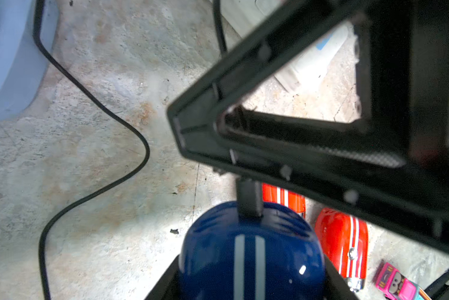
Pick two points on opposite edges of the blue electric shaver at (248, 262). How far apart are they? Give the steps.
Physical size: about 5.3 cm
Edge pixels: (178, 262), (324, 262)
Size in the image = 324 - 178 = 146 px
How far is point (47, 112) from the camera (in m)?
0.137
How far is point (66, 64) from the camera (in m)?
0.142
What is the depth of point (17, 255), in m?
0.131
